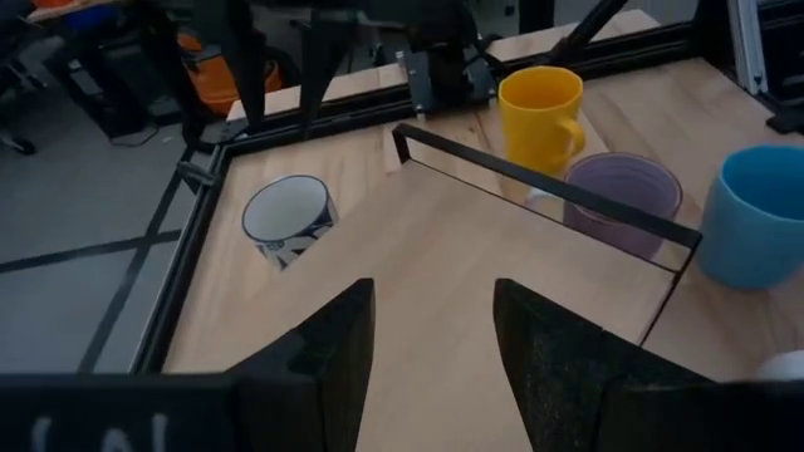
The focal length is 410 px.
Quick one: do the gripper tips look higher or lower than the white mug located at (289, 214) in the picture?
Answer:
lower
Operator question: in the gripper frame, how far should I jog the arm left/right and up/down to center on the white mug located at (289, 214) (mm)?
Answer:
left by 119 millimeters, down by 61 millimeters
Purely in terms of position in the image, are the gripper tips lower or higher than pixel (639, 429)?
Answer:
higher
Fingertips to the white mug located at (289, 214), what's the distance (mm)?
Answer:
300 millimeters
